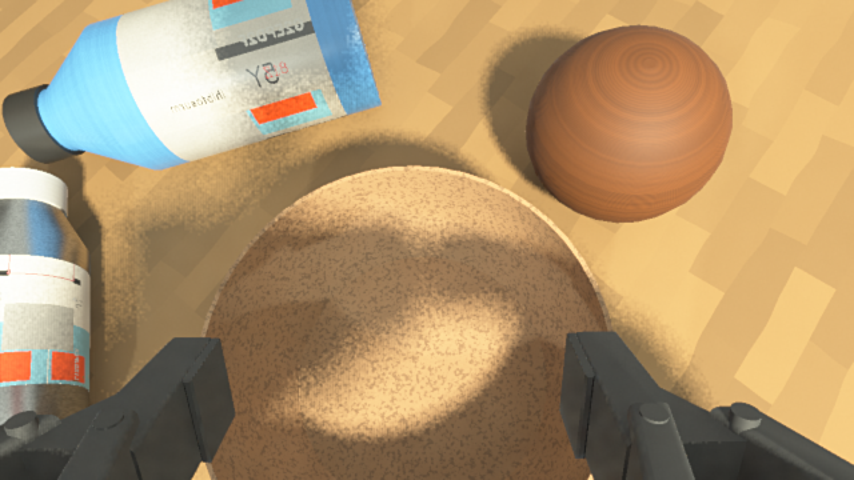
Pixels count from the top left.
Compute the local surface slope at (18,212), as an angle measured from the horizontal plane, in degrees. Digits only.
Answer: 46
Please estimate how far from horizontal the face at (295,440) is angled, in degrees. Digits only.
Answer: 61
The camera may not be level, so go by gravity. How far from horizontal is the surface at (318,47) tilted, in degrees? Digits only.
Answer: 47
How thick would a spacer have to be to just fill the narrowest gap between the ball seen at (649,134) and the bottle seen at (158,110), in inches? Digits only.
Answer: 2.4
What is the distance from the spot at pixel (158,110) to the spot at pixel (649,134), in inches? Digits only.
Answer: 6.6
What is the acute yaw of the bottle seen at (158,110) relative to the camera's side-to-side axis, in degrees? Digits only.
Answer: 15
